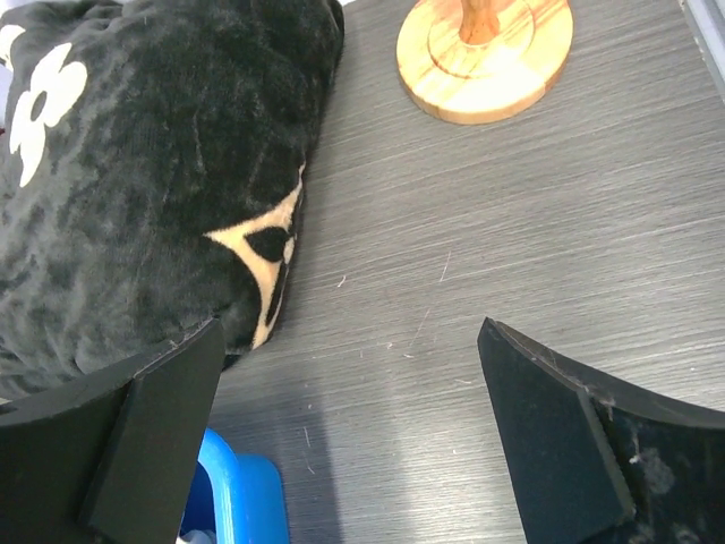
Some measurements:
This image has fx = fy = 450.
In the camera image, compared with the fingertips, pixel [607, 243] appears higher.
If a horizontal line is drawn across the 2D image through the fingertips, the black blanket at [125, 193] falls above it.
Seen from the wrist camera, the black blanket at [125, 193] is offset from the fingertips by 14.4 cm to the left.
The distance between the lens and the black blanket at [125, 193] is 28.0 cm.
